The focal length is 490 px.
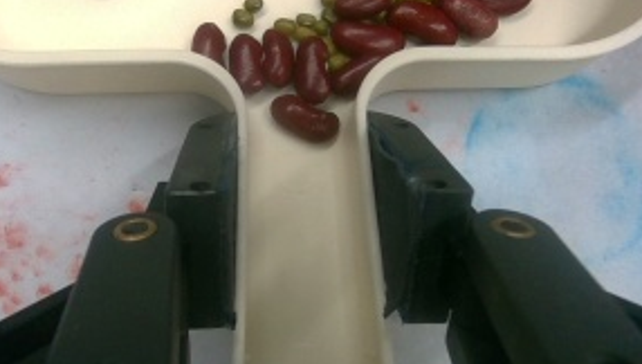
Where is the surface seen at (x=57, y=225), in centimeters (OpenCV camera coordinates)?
(-5.9, 1.0, 10.3)

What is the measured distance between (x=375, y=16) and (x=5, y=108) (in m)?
0.090

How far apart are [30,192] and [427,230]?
0.289 ft

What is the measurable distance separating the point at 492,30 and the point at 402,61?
29 mm

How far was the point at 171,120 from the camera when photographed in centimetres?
11.2

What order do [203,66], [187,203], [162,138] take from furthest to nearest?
[162,138] > [203,66] > [187,203]

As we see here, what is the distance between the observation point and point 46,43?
10.6 centimetres

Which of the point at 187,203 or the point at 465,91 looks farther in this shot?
the point at 465,91

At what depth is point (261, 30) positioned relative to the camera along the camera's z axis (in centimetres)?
11.3

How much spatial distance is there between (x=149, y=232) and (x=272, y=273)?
0.039 meters

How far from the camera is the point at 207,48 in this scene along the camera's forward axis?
10.4 cm

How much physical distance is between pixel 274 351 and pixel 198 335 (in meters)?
0.015

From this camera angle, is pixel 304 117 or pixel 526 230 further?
pixel 304 117

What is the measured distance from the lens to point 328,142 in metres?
0.105

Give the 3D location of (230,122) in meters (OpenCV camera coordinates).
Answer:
(-0.017, -0.011, 0.088)

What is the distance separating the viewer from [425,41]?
111 mm

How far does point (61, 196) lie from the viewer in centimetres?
10.5

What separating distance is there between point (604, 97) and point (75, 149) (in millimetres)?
129

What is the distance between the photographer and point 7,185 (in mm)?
104

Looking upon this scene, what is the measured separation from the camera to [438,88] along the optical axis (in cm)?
11.9

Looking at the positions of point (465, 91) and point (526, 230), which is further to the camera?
point (465, 91)

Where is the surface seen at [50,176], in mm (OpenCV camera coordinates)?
(-62, -1, 106)

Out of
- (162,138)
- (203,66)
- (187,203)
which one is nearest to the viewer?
(187,203)
